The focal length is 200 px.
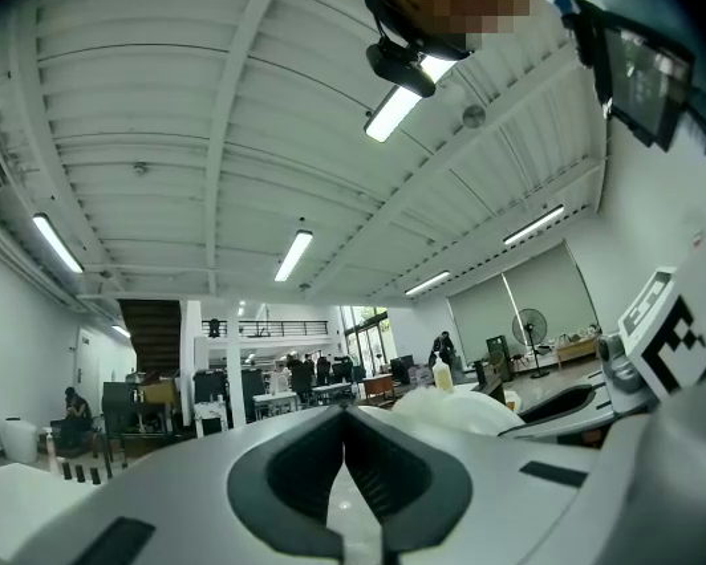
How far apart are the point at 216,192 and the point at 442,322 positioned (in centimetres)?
584.2

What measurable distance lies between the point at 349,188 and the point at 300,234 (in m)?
0.748

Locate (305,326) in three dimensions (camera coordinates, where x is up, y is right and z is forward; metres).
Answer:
(-1.497, -1.591, 6.534)

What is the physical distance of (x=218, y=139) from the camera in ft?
3.987

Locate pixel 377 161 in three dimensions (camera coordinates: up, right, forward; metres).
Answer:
(1.238, 0.256, 1.912)

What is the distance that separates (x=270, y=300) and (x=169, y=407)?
8.900 feet

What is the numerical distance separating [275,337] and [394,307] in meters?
3.852

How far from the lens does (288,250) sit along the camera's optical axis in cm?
246.2

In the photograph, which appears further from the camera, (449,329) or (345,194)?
(449,329)

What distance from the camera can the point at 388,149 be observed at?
5.894ft

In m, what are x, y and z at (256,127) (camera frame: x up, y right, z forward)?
(1.292, -0.758, 1.352)

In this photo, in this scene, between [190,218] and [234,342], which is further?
[234,342]

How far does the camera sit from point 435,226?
310.4cm

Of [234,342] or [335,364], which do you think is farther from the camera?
[335,364]

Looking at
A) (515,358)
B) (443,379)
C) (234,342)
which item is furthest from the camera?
(515,358)

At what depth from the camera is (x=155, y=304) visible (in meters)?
3.024

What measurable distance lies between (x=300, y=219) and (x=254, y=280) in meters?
1.810

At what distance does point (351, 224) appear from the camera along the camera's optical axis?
107.81 inches

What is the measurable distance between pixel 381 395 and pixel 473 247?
3.986 metres

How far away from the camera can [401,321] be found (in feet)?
20.757

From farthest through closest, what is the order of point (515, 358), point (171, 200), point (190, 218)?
1. point (515, 358)
2. point (190, 218)
3. point (171, 200)

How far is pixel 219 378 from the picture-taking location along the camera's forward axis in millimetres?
2903

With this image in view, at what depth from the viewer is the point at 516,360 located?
3.867 m
